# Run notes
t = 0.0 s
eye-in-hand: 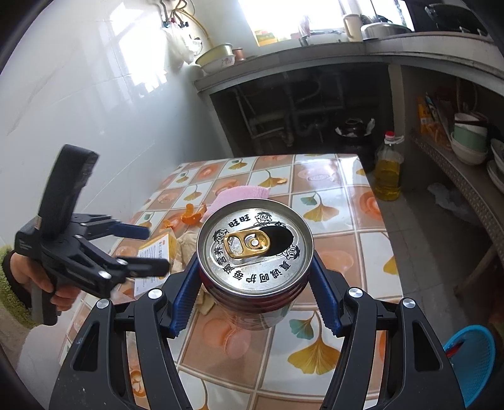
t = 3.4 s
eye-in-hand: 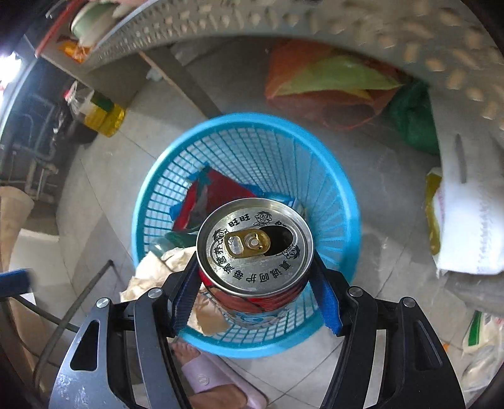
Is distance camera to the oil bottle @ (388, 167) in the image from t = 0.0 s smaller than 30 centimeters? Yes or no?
no
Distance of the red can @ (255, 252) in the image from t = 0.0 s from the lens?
8.7 centimeters from the camera.
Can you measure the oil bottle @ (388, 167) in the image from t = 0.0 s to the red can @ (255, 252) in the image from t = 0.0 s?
~94.3 centimeters
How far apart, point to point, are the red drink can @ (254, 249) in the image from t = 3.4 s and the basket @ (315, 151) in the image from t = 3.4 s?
It's about 11.7 centimeters.
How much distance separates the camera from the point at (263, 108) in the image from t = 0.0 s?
138.9 centimeters.
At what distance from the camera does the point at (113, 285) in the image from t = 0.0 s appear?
Somewhere near 9.7 centimeters.
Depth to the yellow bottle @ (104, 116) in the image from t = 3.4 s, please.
It's about 61.0 centimeters away.
